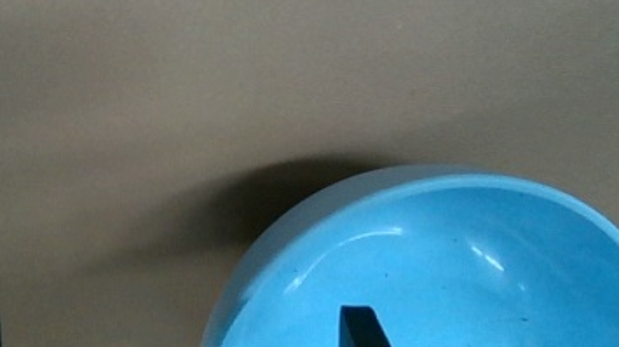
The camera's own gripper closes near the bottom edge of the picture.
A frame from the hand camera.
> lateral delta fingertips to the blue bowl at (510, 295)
right: 10.4 cm
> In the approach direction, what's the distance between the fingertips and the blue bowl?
4.9 cm
